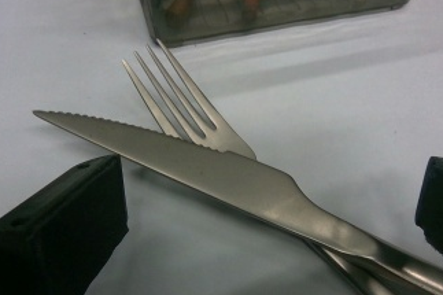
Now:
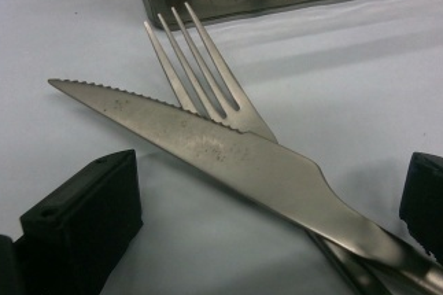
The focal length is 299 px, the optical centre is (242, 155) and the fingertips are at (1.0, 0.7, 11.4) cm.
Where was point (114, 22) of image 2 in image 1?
[119, 42]
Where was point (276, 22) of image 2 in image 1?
[262, 40]
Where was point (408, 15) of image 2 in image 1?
[377, 34]
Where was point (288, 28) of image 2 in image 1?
[274, 44]
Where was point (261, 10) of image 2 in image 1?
[249, 29]
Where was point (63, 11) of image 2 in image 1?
[73, 31]
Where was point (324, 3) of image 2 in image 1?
[304, 23]
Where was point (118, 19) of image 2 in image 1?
[123, 39]
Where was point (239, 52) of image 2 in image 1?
[232, 65]
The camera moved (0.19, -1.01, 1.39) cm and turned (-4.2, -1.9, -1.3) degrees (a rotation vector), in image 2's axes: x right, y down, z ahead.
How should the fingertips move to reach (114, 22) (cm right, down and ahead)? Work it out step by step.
Same point in image 1: (119, 42)
Lens distortion: small
Without the rotation = (119, 42) rotated by (4.2, 1.9, 1.3) degrees = (130, 15)
Disparity in x = 130 − 114 = 16 px
Pixels from centre = 130 − 242 = -112 px
Depth = (focal length × move right − pixels from centre × move ahead) ÷ disparity = (299 × 0.19 − (-112) × 1.39) ÷ 16 = (56.81 − (-155.68)) ÷ 16 = 212.49 ÷ 16 = 13.3 cm
Right of the camera = (x − centre x) × depth ÷ focal length = (114 − 242) × 13.3 ÷ 299 = -5.7 cm
Down from the camera = (y − centre y) × depth ÷ focal length = (22 − 155) × 13.3 ÷ 299 = -5.9 cm
From the fingertips = (right, down, depth) − fingertips = (-5.7, -5.9, 13.3) − (1.0, 0.7, 11.4) = (-6.7, -6.6, 1.9) cm
Between the fingers? no
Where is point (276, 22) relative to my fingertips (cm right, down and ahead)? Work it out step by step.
Same point in image 1: (262, 40)
Lens distortion: small
Without the rotation = (262, 40) rotated by (4.2, 1.9, 1.3) degrees = (276, 14)
Disparity in y = 14 − 22 = -8 px, too small to triangulate
Depth by eye ≈ 13.6 cm
Right of the camera = (x − centre x) × depth ÷ focal length = (276 − 242) × 13.6 ÷ 299 = 1.5 cm
Down from the camera = (y − centre y) × depth ÷ focal length = (22 − 155) × 13.6 ÷ 299 = -6.0 cm
From the fingertips = (right, down, depth) − fingertips = (1.5, -6.0, 13.6) − (1.0, 0.7, 11.4) = (0.5, -6.7, 2.2) cm
Between the fingers? no
